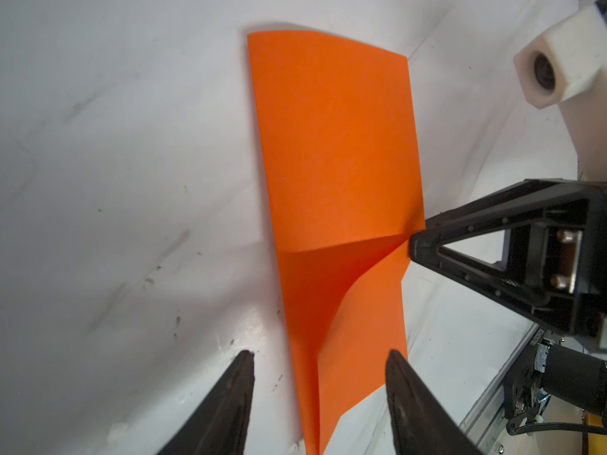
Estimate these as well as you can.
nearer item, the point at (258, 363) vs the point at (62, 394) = the point at (62, 394)
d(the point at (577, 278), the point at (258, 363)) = 15.2 cm
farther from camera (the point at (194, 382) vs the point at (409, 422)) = the point at (194, 382)
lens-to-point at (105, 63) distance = 9.0 cm
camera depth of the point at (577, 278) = 10.6 cm
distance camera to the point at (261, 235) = 12.4 cm
